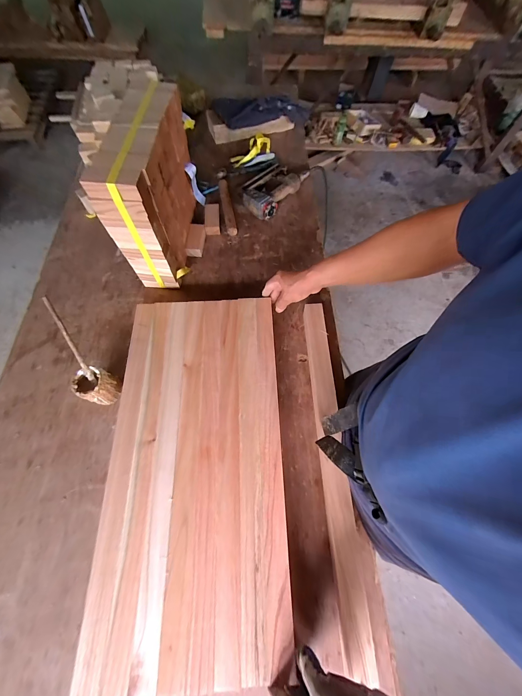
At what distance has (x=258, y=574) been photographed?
45.4 cm

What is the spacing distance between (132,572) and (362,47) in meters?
2.985

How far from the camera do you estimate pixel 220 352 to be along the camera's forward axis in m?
0.610

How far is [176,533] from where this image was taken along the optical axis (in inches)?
18.88

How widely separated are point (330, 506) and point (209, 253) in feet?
2.406

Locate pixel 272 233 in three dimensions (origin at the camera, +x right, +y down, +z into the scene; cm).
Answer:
(3.7, -37.1, 82.8)

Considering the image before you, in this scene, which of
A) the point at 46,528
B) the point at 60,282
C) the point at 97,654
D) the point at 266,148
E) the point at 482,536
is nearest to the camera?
the point at 482,536

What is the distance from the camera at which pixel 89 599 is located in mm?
437

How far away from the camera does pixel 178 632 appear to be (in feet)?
1.406

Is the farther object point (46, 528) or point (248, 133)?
point (248, 133)

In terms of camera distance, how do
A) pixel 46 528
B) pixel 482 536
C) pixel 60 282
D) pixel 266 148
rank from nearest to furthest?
pixel 482 536
pixel 46 528
pixel 60 282
pixel 266 148

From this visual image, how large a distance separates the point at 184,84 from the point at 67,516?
1555mm

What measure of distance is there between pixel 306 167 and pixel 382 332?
1.051 m

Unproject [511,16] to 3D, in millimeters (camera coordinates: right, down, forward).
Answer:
(1450, -1920, 1467)

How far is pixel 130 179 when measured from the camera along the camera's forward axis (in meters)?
0.457

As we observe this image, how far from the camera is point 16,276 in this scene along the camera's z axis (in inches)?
69.40

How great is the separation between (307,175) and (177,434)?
0.954 m

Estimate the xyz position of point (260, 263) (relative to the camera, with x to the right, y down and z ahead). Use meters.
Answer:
(-0.002, -0.254, 0.765)

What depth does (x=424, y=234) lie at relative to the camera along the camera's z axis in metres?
0.373

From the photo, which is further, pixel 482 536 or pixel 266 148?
pixel 266 148

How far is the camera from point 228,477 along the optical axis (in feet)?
1.688

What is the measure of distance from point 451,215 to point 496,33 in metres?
2.323
